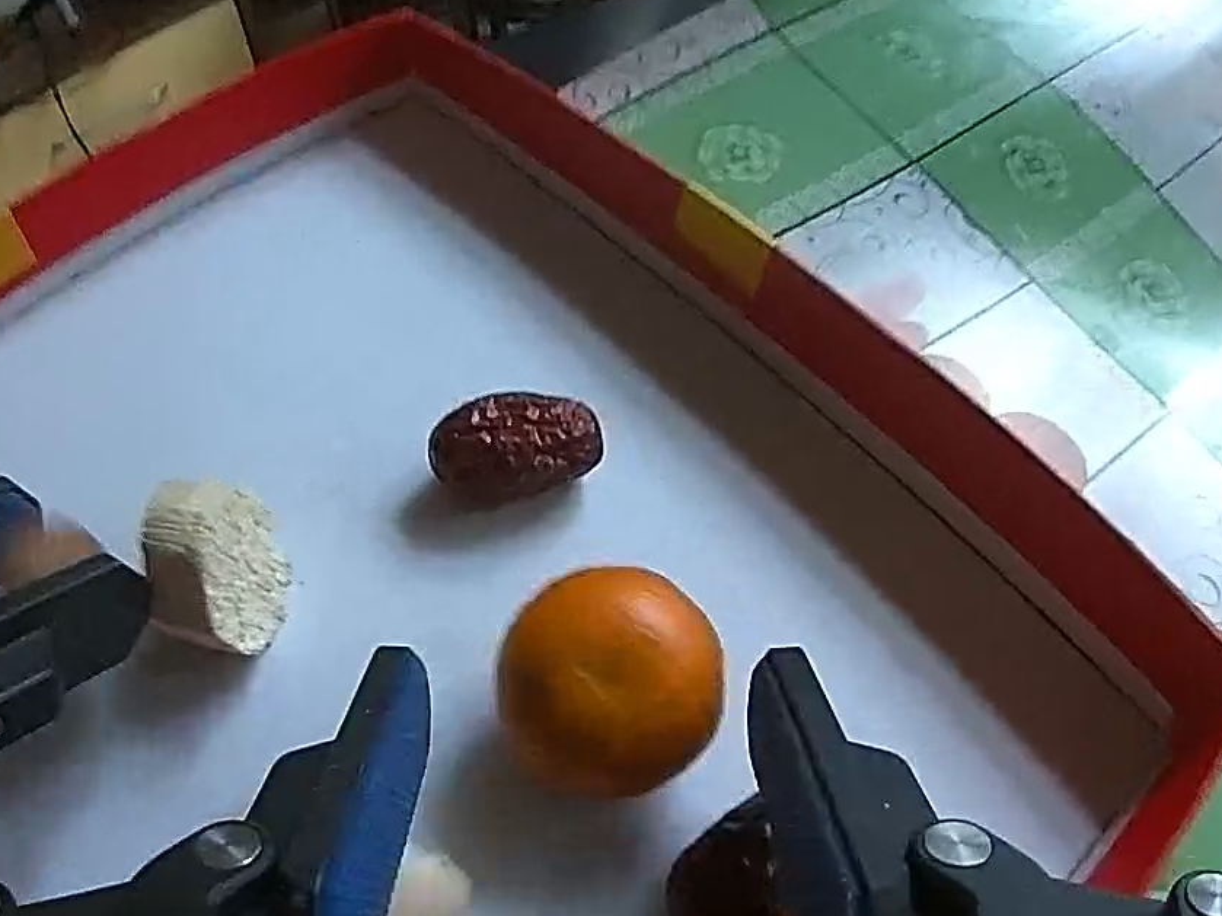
For a 2 centimetres opening, is the small orange at (611, 691) narrow enough? no
Give me the longest visible dimension of the brown fruit at (497, 447). Report lengths in centimetres. Roughly is fine. ~3 centimetres
What would you say the width of the brown fruit at (497, 447) is (centimetres)? Roughly is fine. ~2 centimetres
